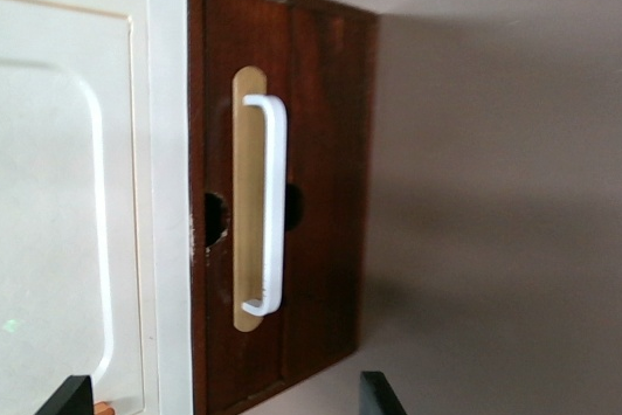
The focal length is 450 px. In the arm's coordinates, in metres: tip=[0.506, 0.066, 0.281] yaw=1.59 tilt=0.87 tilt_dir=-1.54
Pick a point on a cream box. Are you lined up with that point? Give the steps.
Cream box: at (9, 220)
Spot straight below the gripper: (527, 236)
Error right in the image ≈ -0.152 m
Error up in the image ≈ 0.033 m
Image right, in the arm's axes = (cos(yaw), sin(yaw)) = (cos(1.59), sin(1.59)) = (-0.019, 1.000)
Image up, in the arm's axes = (-sin(yaw), cos(yaw)) = (-1.000, -0.019)
Move = error right × image right + error up × image up = -0.152 × (-0.019, 1.000) + 0.033 × (-1.000, -0.019) = (-0.030, -0.153) m
New position = tip + move = (0.506, 0.066) + (-0.030, -0.153) = (0.476, -0.087) m
Length of the move = √((-0.030)² + (-0.153)²) = 0.156 m
Lined up (within 0.02 m)? 0.156 ≥ 0.02, so no
